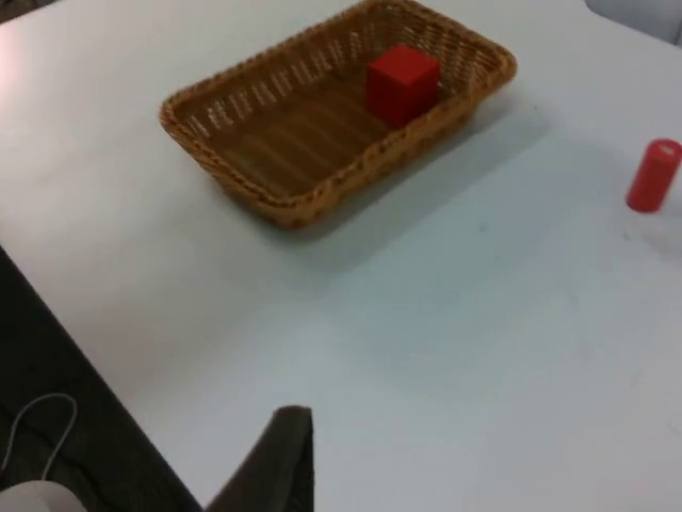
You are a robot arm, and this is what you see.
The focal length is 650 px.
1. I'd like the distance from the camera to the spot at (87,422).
1.329m.
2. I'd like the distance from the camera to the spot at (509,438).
0.425m.
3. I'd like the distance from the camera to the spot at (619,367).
0.456m.
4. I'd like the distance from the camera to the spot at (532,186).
0.578m.
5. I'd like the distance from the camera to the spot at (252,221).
0.569m.
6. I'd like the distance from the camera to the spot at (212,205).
0.585m.
